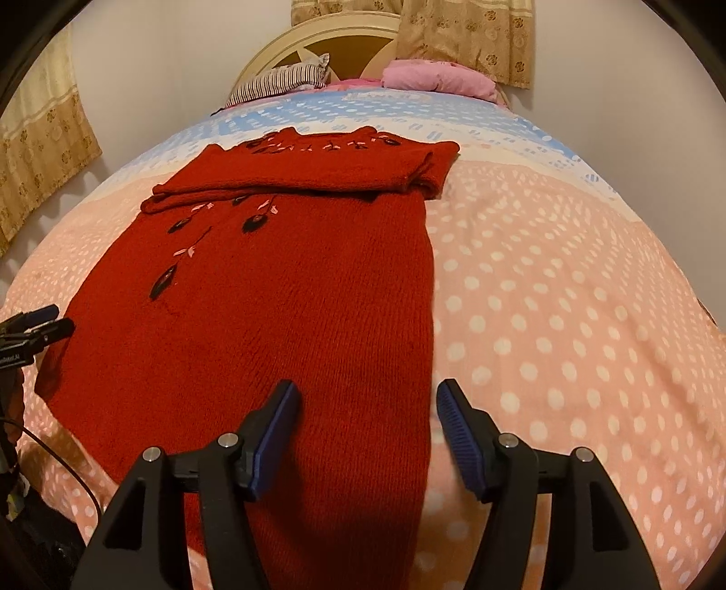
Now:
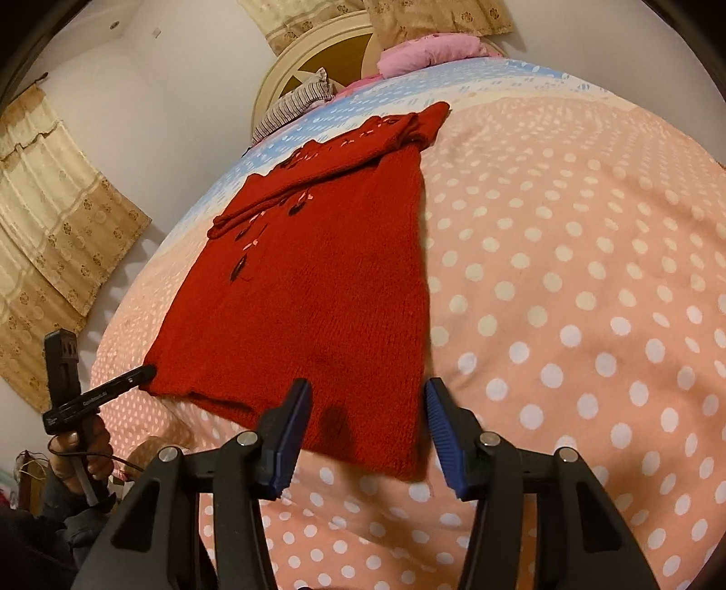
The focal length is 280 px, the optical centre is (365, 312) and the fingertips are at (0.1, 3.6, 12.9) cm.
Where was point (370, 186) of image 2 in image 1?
[363, 229]
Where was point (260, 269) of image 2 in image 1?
[190, 299]
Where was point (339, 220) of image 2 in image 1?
[315, 264]
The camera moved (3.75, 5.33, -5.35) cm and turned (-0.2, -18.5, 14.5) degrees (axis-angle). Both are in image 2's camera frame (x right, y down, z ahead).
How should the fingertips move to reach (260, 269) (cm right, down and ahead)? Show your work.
Match in image 1: (190, 299)
Lens distortion: too large to triangulate
Depth ≈ 23.7 cm
Right of the camera ≈ -9.5 cm
Down from the camera ≈ -3.9 cm
Offset = (right, down, depth) - fingertips = (-9.5, -3.9, 23.7) - (0.1, 3.6, 12.9) = (-9.6, -7.5, 10.8) cm
Would closing now pinch that exact spot? no
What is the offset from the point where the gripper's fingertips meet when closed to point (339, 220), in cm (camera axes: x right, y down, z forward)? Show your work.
Match in image 1: (315, 264)
Lens distortion: small
Corrected for the turn = (315, 264) rotated by (0.2, 18.5, -14.5) degrees = (395, 266)
Parallax in x = 395 - 339 = 56 px
Pixels from centre = 395 - 365 = 30 px
Depth = (focal length · move right - pixels from centre · move ahead) / parallax = (280 · 3.75 - 30 · (-5.35)) / 56 = (1050 - (-160.5)) / 56 = 1210.5 / 56 = 21.6 cm
Right of the camera ≈ -2.1 cm
Down from the camera ≈ -7.4 cm
Offset = (right, down, depth) - fingertips = (-2.1, -7.4, 21.6) - (0.1, 3.6, 12.9) = (-2.2, -11.0, 8.7) cm
Would closing now pinch that exact spot? no
